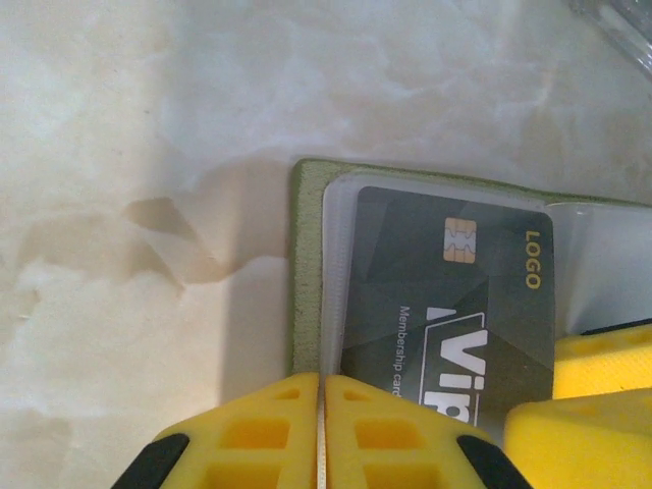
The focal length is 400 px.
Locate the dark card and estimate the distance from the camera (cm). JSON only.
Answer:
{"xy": [438, 285], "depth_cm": 10.0}

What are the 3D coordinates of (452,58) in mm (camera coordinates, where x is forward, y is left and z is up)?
(119, -40, 57)

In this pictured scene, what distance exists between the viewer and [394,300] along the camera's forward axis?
98 millimetres

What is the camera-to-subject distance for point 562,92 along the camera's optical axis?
0.453 ft

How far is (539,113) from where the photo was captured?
0.436 ft

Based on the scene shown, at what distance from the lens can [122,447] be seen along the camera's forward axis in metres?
0.082

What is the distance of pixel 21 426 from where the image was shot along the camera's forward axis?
7.5cm

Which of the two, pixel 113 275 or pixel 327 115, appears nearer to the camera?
pixel 113 275

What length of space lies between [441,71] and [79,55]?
0.306 feet

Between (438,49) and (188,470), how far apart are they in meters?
0.121

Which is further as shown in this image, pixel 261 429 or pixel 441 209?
pixel 441 209

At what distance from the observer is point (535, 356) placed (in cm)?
10.2

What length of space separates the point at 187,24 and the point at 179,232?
4.7 cm

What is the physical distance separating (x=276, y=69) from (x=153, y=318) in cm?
6.5

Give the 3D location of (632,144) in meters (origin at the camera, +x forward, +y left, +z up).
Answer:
(0.152, -0.120, 0.040)

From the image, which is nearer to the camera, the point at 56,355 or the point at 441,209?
the point at 56,355

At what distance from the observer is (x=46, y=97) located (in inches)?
3.10

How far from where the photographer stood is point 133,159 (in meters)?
0.085
